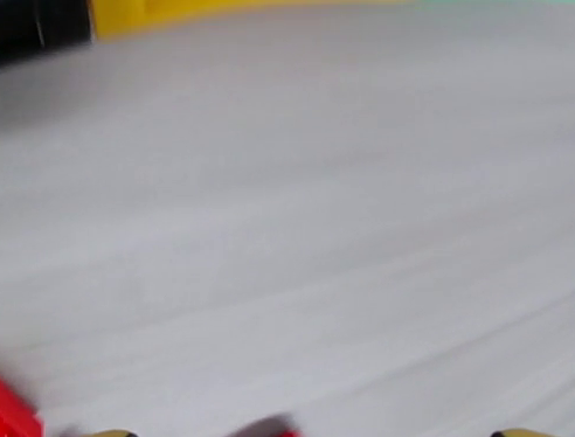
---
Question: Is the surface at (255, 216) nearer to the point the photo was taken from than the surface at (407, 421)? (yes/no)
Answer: yes

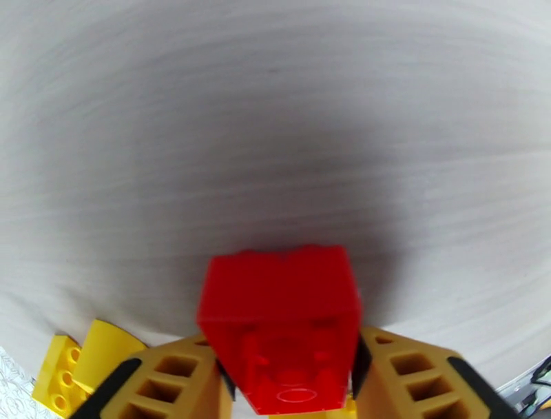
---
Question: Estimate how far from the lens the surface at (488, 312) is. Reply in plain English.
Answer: Seen from the camera, the surface at (488, 312) lies at a depth of 0.096 metres.

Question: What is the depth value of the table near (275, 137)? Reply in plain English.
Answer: Along the camera's viewing axis, the table near (275, 137) is 0.056 metres out.

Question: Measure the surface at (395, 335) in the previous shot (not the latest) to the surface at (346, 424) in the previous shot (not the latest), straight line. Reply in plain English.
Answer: The actual distance between the surface at (395, 335) in the previous shot (not the latest) and the surface at (346, 424) in the previous shot (not the latest) is close to 0.056 metres.

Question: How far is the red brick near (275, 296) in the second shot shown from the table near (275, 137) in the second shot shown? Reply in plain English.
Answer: The vector from the red brick near (275, 296) in the second shot shown to the table near (275, 137) in the second shot shown has a length of 0.032 metres.

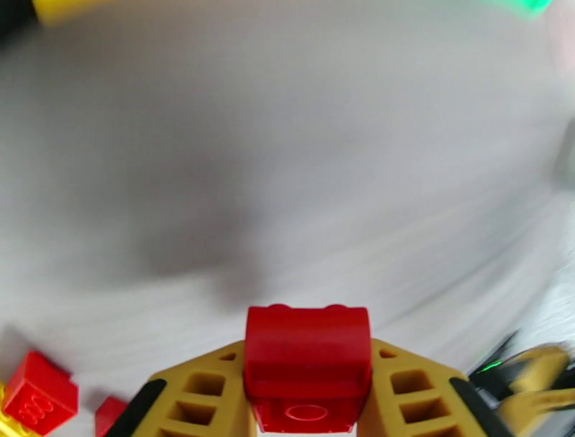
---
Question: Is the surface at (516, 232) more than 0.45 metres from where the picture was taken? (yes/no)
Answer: no

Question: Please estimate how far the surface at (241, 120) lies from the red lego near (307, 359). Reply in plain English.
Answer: The red lego near (307, 359) lies at a distance from the surface at (241, 120) of about 0.075 metres.

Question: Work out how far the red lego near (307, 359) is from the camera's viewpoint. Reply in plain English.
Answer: The red lego near (307, 359) sits 0.064 metres from the camera.

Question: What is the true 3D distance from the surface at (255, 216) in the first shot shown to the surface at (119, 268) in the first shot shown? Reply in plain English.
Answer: A straight line from the surface at (255, 216) in the first shot shown to the surface at (119, 268) in the first shot shown would be 0.058 metres long.

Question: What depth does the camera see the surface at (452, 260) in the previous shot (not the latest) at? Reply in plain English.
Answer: The distance from the camera to the surface at (452, 260) in the previous shot (not the latest) is 0.076 metres.

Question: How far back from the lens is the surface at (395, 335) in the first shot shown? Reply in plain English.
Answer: The estimated depth of the surface at (395, 335) in the first shot shown from the camera is 0.242 metres.

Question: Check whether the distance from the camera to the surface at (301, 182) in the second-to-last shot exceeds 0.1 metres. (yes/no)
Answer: no

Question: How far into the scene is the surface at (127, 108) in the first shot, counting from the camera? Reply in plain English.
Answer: The distance from the camera to the surface at (127, 108) in the first shot comes out to 0.168 metres.

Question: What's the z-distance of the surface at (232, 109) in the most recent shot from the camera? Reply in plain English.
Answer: The distance from the camera to the surface at (232, 109) in the most recent shot is 0.093 metres.

